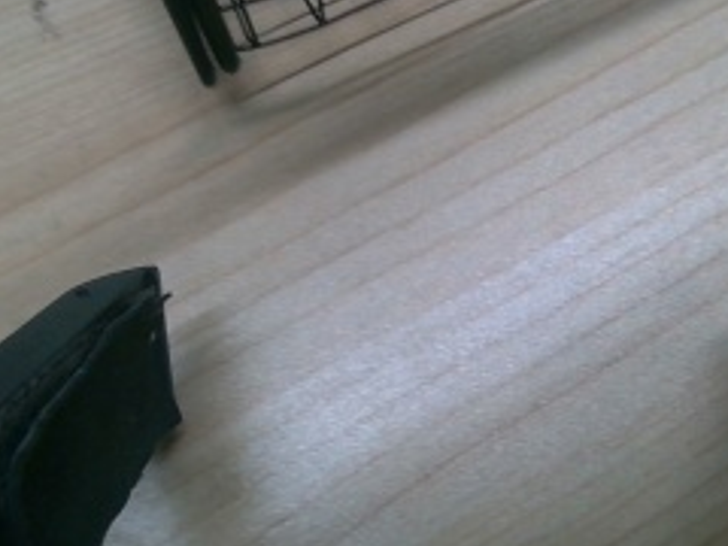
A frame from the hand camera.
The z-distance from the camera to the point at <177, 113> is 0.126m.
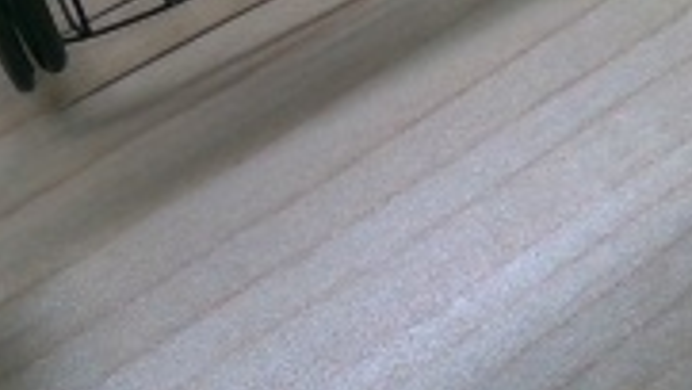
The z-distance from the camera to the point at <613, 246> is 0.111m.
